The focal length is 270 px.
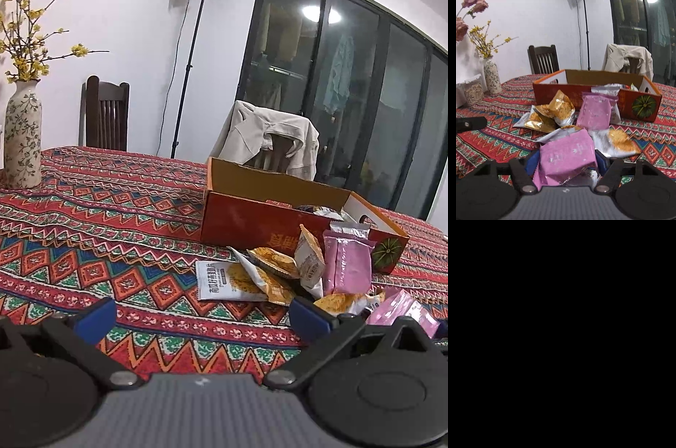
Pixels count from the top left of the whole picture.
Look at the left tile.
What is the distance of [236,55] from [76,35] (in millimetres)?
1439

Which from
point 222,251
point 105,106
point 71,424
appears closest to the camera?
point 71,424

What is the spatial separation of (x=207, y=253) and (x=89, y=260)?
0.14 meters

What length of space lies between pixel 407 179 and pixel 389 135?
50.3cm

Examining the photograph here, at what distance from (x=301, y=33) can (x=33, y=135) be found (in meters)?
2.24

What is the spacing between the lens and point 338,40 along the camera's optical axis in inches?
70.07

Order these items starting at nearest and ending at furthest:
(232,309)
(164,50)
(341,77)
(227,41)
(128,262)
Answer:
(232,309) → (128,262) → (164,50) → (227,41) → (341,77)

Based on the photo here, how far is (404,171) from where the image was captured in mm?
2151

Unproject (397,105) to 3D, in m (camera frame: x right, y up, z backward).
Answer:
(1.623, 1.096, -1.946)

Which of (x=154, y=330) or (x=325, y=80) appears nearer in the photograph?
(x=154, y=330)

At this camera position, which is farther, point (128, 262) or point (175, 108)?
point (175, 108)

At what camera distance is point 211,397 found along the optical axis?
51 mm

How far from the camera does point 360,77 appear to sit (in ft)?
6.32

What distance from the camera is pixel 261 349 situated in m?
0.20

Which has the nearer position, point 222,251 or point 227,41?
point 222,251

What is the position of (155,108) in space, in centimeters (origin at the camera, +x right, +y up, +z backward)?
(-42.3, 73.6, -157.4)

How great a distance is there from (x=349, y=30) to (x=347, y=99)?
69.6 centimetres

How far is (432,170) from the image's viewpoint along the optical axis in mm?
2219

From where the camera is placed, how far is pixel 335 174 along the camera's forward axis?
2.36 meters

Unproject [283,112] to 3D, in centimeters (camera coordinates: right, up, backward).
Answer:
(32.5, 58.6, -132.9)

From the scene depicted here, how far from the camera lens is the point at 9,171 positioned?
1.136 feet

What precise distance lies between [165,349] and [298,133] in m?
1.35

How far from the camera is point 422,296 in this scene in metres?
0.34
